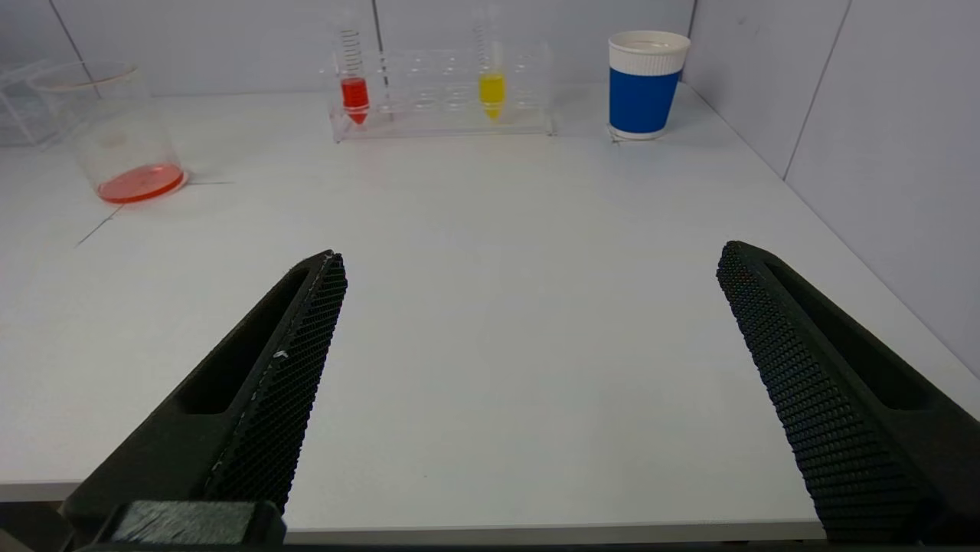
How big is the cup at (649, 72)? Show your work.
Physical span ~ 11.1 cm
Opposite edges: (649, 31), (649, 139)
Span in the image = 139 - 31 = 108 px
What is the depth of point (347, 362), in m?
0.29
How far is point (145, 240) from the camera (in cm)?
39.6
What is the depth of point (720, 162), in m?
0.47
